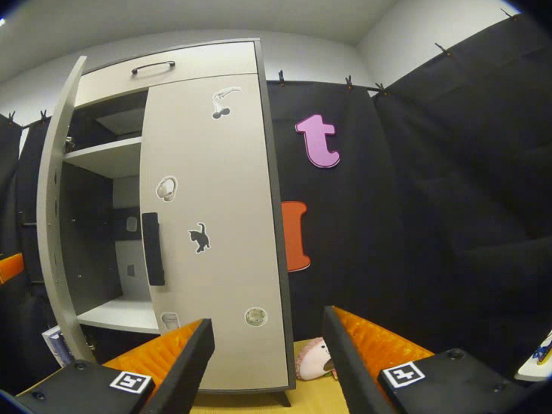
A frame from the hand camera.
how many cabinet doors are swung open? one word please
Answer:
one
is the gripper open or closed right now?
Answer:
it's open
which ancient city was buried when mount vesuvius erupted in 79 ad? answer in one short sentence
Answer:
the roman city of pompeii was buried by the eruption.
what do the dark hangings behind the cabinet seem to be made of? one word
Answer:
fabric
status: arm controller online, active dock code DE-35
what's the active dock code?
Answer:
DE-35
Give the range difference of the point at (414,127) relative to the pale cabinet seen at (199,238).
Answer:
Approx. 53.4 centimeters
